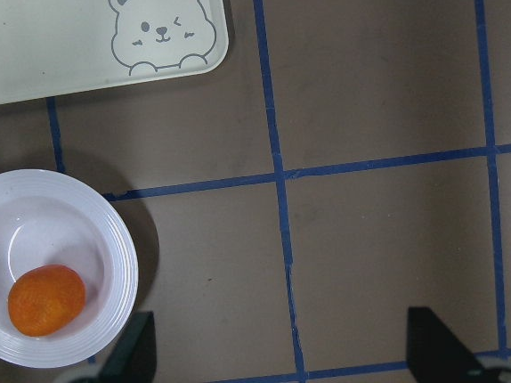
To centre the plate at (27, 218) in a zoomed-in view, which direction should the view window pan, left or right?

left

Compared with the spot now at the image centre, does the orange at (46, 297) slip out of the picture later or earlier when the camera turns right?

earlier

